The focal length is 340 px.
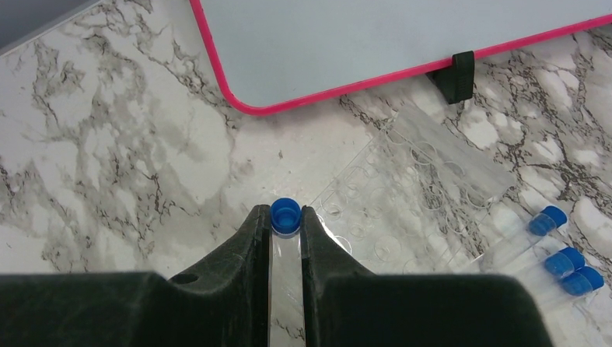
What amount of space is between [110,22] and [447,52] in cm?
27.3

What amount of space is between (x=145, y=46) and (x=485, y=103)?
0.268 metres

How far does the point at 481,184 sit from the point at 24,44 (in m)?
0.384

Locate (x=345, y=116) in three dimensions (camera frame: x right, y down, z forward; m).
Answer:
(0.028, -0.041, 0.243)

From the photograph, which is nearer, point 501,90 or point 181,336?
point 181,336

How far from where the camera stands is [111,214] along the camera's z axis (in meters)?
0.226

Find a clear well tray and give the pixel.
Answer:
(417, 188)

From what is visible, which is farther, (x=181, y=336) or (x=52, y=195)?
(x=52, y=195)

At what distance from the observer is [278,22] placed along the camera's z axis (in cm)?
20.1

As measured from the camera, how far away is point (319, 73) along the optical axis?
0.715 ft

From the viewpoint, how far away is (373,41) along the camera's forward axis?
0.213 m

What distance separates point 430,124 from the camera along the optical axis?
0.238 meters

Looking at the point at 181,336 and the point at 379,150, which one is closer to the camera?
the point at 181,336

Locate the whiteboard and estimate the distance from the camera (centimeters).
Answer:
(403, 29), 21.3 centimeters

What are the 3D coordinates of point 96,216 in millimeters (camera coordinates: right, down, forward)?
(-143, 29, 226)

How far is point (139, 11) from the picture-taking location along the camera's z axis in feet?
0.938

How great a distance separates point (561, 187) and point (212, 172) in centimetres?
23.1

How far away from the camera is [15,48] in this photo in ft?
0.928

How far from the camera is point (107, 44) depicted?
0.903 feet

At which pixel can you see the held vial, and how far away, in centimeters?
(285, 215), 13.3 centimeters
